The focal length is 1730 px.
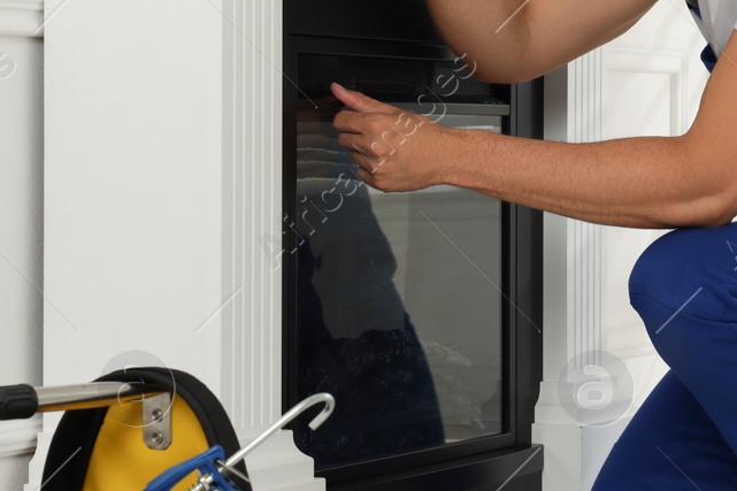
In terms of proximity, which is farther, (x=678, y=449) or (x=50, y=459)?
(x=678, y=449)

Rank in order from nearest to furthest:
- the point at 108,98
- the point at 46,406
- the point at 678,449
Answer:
1. the point at 46,406
2. the point at 108,98
3. the point at 678,449

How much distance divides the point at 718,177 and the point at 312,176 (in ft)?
1.61

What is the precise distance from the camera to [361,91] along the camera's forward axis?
2.21 metres

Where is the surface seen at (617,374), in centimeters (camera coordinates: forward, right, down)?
(260, 37, 19)

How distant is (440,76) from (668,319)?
1.62 feet

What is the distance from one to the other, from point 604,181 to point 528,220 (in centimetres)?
50

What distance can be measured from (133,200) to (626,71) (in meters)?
1.30

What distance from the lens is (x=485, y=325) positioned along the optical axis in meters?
2.45

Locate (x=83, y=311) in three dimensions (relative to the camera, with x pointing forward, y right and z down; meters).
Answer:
(1.95, -0.32, 0.07)

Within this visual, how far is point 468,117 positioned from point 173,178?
0.62 m

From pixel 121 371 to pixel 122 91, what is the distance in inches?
17.3

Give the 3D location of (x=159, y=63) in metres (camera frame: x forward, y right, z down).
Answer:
(1.90, -0.23, -0.20)

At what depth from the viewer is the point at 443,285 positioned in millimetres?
2373

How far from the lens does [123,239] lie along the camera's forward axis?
1922 millimetres

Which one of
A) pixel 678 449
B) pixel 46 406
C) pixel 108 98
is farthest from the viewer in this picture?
pixel 678 449

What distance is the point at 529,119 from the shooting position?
8.22 ft

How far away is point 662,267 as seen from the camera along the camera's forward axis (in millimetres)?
2059

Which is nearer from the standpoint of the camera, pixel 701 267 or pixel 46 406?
pixel 46 406

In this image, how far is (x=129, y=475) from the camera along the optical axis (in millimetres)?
1606

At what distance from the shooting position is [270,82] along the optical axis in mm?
1937

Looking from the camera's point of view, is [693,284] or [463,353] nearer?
[693,284]

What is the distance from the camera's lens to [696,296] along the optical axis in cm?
203
